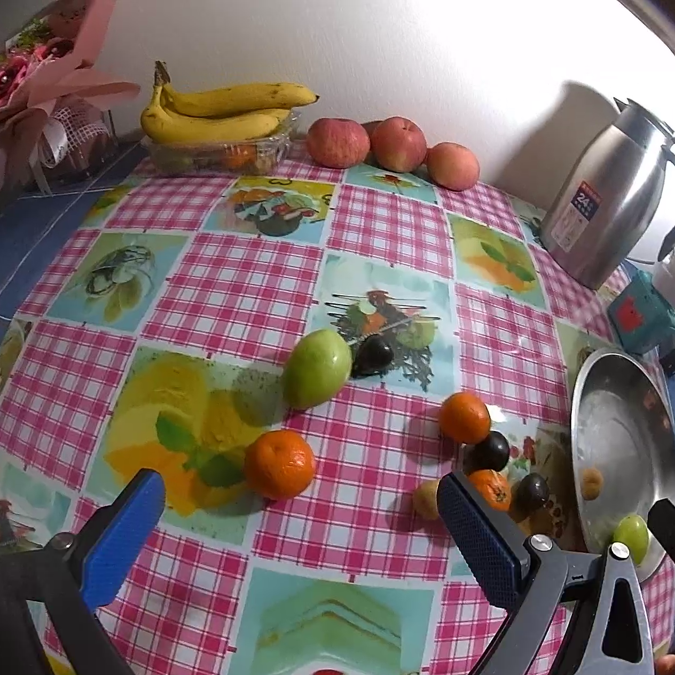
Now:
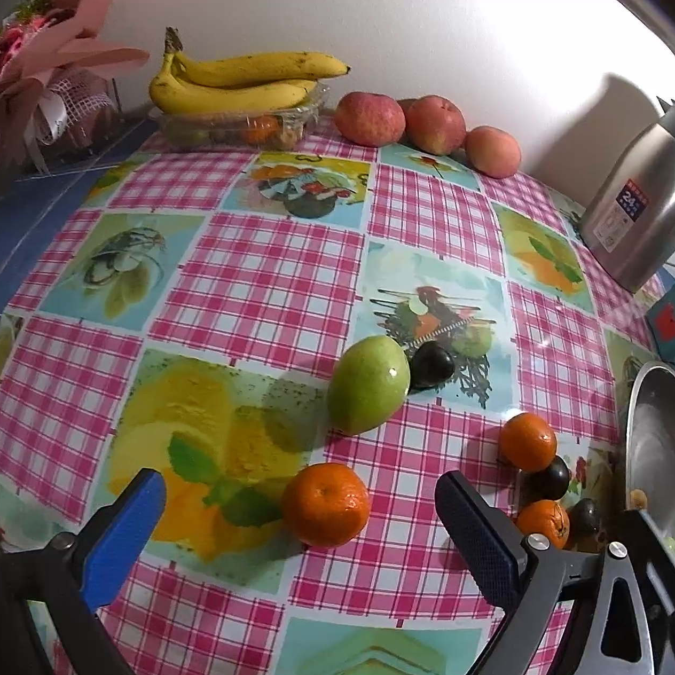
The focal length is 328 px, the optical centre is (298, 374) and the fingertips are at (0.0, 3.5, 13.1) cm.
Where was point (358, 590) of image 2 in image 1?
[312, 545]
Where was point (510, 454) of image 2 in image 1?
[446, 428]
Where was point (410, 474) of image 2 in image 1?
[356, 445]
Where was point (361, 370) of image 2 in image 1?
[306, 356]
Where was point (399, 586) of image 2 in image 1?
[349, 542]
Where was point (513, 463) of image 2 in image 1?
[451, 437]
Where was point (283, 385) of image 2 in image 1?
[249, 373]
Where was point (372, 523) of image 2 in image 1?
[323, 486]
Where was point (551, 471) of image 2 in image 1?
[490, 444]
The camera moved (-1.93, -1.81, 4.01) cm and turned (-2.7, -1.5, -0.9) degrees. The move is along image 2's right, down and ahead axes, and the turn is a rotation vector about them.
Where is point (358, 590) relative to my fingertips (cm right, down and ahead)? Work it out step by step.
In image 1: (312, 545)
Lens distortion: too large to triangulate
Depth by eye ≈ 14.0 cm
Right of the camera ≈ 3.1 cm
Down from the camera ≈ 11.1 cm
Offset = (right, down, depth) - fingertips = (3.1, 11.1, 14.0) - (0.0, 3.5, 13.1) = (3.1, 7.6, 0.9) cm
Between the fingers? no
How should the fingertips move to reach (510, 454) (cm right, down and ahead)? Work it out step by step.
In image 1: (446, 428)
Lens distortion: too large to triangulate
Depth by eye ≈ 15.1 cm
Right of the camera ≈ 11.8 cm
Down from the camera ≈ 4.4 cm
Offset = (right, down, depth) - fingertips = (11.8, 4.4, 15.1) - (0.0, 3.5, 13.1) = (11.8, 0.9, 2.0) cm
Between the fingers? no
